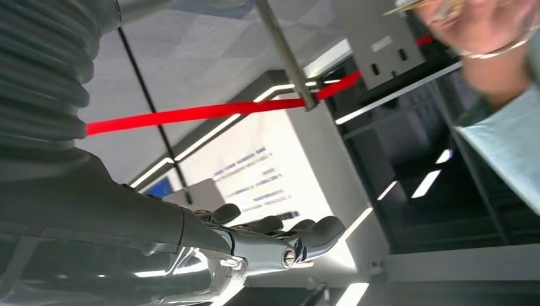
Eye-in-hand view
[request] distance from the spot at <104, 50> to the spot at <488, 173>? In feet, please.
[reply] Straight line: 9.9 ft.
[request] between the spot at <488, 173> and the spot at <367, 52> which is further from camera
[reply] The spot at <488, 173>.
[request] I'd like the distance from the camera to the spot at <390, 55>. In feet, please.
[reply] About 3.2 ft from the camera.
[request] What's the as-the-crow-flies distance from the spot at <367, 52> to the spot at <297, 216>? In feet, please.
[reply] That's roughly 6.9 ft.
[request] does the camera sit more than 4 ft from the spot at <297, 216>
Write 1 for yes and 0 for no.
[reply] 1
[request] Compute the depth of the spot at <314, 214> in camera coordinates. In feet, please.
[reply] Estimated at 9.1 ft.
